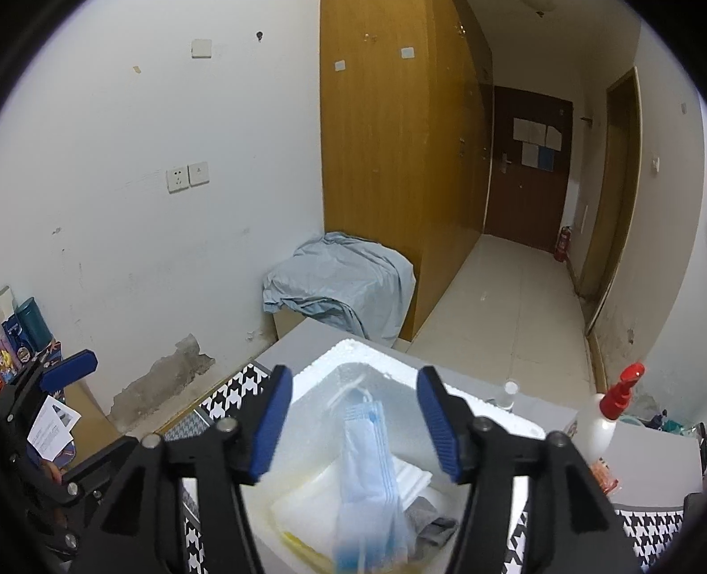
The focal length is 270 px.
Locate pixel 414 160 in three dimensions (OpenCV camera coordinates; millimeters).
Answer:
(263, -558, 1085)

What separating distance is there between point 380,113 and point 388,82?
16.3 cm

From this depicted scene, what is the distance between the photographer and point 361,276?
1.15m

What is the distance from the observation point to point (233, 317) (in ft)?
3.77

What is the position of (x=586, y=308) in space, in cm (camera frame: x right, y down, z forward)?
(202.0, 15.8, 172.1)

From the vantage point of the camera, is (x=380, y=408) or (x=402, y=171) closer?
(x=380, y=408)

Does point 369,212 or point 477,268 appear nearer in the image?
point 369,212

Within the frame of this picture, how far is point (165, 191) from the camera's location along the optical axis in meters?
0.73

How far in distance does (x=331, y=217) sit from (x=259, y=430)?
1.48 m

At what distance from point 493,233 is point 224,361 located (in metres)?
3.40

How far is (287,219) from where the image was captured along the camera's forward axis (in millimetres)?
1278

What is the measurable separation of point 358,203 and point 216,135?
76.8cm

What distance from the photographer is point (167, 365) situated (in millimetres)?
889

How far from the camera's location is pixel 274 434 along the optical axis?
0.08 metres

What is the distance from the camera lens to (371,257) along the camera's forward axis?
1271 millimetres

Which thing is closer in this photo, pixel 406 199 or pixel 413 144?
pixel 413 144

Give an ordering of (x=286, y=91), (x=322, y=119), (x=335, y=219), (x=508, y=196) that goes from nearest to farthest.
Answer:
(x=286, y=91)
(x=322, y=119)
(x=335, y=219)
(x=508, y=196)

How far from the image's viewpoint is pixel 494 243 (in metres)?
3.00

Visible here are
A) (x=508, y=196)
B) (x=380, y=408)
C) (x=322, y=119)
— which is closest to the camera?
(x=380, y=408)

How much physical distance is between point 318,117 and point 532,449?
4.942 ft

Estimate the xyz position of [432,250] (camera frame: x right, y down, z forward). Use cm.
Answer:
(43.6, -20.6, 145.5)

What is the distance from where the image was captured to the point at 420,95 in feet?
3.02

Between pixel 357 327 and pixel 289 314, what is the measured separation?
32.2cm
